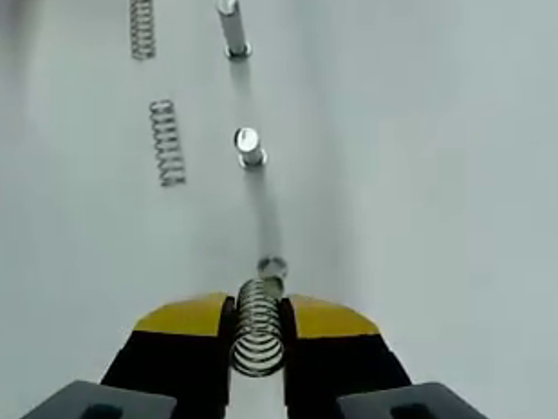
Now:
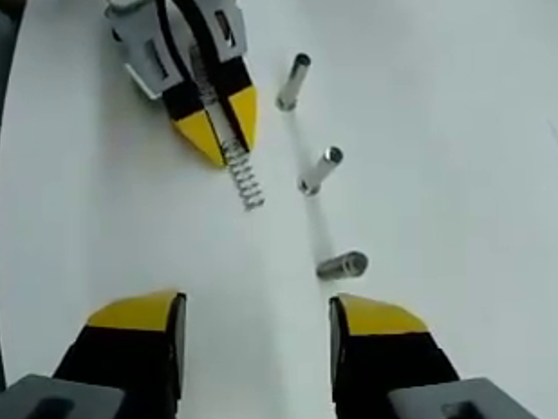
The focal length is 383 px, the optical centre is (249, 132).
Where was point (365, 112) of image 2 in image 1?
[351, 63]
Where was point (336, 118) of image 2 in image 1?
[310, 70]
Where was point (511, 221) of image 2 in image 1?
[537, 218]
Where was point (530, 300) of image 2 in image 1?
[539, 321]
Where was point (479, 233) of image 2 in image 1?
[487, 232]
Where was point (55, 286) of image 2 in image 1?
[10, 251]
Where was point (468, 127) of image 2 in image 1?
[497, 85]
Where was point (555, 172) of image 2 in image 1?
out of view
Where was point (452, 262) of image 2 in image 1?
[441, 267]
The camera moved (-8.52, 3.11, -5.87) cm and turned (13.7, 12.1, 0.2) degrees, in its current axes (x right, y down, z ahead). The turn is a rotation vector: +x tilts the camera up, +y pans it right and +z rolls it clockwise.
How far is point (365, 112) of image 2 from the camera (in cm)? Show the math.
In image 1: (351, 63)
Lens distortion: small
Corrected for the turn = (351, 63) rotated by (-13.7, -12.1, -0.2) degrees = (267, 156)
Parallax in x = 267 - 365 = -98 px
Pixels from centre = 267 - 249 = 18 px
Depth = (focal length × move right - pixels from centre × move ahead) / parallax = (383 × (-8.52) - 18 × (-5.87)) / (-98) = (-3263.16 - (-105.66)) / (-98) = -3157.5 / (-98) = 32.2 cm
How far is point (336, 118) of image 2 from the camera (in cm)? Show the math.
In image 1: (310, 70)
Lens distortion: small
Corrected for the turn = (310, 70) rotated by (-13.7, -12.1, -0.2) degrees = (228, 163)
Parallax in x = 228 - 336 = -108 px
Pixels from centre = 228 - 249 = -21 px
Depth = (focal length × move right - pixels from centre × move ahead) / parallax = (383 × (-8.52) - (-21) × (-5.87)) / (-108) = (-3263.16 - 123.27) / (-108) = -3386.43 / (-108) = 31.4 cm
